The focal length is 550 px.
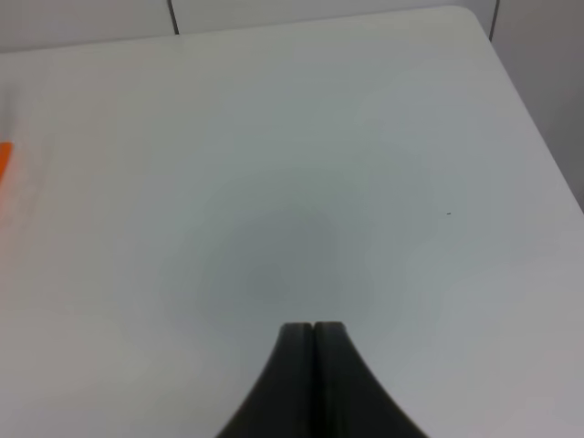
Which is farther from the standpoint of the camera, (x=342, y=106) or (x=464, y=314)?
(x=342, y=106)

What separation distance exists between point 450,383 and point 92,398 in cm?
24.3

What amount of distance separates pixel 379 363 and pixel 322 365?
0.982 feet

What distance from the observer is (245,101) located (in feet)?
1.94

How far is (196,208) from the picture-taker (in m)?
0.49

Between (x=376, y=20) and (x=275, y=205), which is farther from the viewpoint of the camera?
(x=376, y=20)

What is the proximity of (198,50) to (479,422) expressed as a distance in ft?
1.67

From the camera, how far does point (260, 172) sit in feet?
1.69

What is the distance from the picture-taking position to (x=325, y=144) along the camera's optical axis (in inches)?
21.07

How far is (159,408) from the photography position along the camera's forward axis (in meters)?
0.37

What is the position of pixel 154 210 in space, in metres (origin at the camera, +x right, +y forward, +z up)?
(-0.121, 0.493, 0.011)

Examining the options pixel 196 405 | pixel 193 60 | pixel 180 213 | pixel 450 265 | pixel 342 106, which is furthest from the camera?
pixel 193 60

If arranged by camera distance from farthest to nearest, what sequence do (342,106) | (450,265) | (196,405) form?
1. (342,106)
2. (450,265)
3. (196,405)

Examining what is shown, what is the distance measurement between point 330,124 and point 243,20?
0.714ft

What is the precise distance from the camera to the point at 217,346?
399mm

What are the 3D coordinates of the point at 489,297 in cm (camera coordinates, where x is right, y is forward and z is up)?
(14.8, 41.0, -5.6)

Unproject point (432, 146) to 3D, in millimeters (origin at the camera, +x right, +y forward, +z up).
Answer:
(136, 523, 72)

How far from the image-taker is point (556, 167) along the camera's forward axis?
494 millimetres

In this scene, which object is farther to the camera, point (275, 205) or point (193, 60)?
point (193, 60)

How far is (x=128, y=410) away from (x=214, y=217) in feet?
0.57

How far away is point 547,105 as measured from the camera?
83.2 centimetres

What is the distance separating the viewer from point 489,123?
1.768ft

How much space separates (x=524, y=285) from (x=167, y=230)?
291 mm
